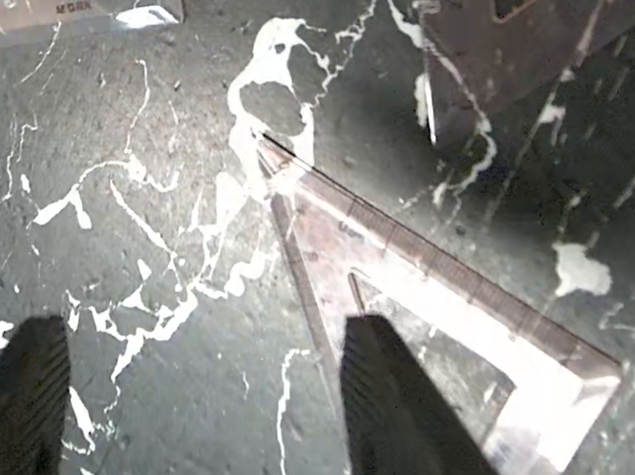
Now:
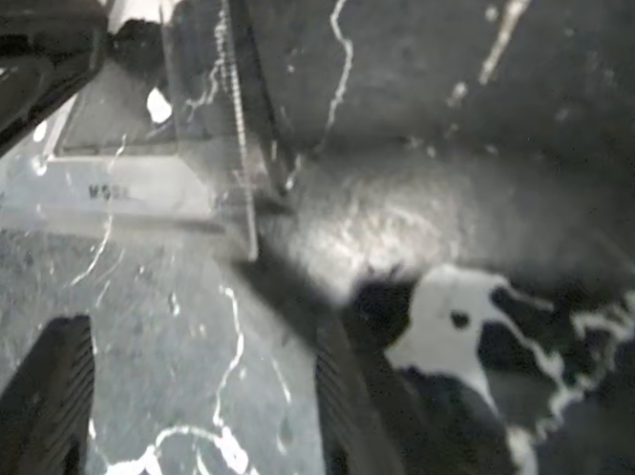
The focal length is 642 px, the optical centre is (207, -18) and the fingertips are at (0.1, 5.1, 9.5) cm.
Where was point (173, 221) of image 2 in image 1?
[106, 21]
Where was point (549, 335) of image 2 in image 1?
[323, 46]
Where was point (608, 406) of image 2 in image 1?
[348, 78]
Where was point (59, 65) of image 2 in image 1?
out of view
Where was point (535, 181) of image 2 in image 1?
out of view
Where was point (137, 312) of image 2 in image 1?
[72, 91]
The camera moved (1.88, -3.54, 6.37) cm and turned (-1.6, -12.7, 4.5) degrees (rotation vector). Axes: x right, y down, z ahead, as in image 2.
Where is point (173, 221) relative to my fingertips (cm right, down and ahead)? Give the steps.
Same point in image 1: (106, 21)
Lens distortion: small
Without the rotation = (106, 21) rotated by (1.6, 12.7, -4.5) degrees = (252, 5)
Shift in y = 5 - 221 = -216 px
Pixels from centre = 5 - (-18) = 23 px
Depth = (focal length × move down - pixels from centre × move ahead) / shift = (642 × (-3.54) - 23 × 6.37) / (-216) = (-2272.68 - 146.51) / (-216) = -2419.19 / (-216) = 11.2 cm
Right of the camera ≈ -0.6 cm
Down from the camera ≈ 3.9 cm
Offset = (right, down, depth) - fingertips = (-0.6, 3.9, 11.2) - (0.1, 5.1, 9.5) = (-0.7, -1.2, 1.7) cm
Between the fingers? no
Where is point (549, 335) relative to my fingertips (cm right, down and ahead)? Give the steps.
Same point in image 1: (323, 46)
Lens distortion: small
Without the rotation = (323, 46) rotated by (1.6, 12.7, -4.5) degrees = (483, 16)
Shift in y = 16 - 335 = -319 px
Pixels from centre = 16 - (-18) = 34 px
Depth = (focal length × move down - pixels from centre × move ahead) / shift = (642 × (-3.54) - 34 × 6.37) / (-319) = (-2272.68 - 216.58) / (-319) = -2489.26 / (-319) = 7.8 cm
Right of the camera ≈ 4.2 cm
Down from the camera ≈ 4.0 cm
Offset = (right, down, depth) - fingertips = (4.2, 4.0, 7.8) - (0.1, 5.1, 9.5) = (4.1, -1.1, -1.7) cm
Between the fingers? maybe
